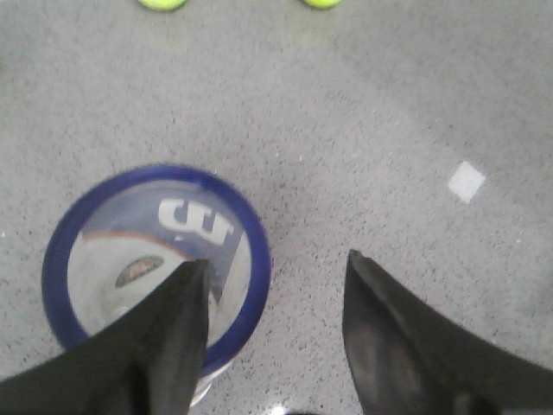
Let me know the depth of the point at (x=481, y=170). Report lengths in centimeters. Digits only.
46
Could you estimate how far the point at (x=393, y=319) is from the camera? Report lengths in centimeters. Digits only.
8
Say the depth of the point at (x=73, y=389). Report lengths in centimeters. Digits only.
6
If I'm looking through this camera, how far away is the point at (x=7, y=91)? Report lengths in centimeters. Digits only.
39
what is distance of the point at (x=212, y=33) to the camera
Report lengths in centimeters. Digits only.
46
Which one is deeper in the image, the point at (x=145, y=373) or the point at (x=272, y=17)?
point at (x=272, y=17)
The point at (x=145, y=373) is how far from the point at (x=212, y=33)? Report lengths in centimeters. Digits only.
44
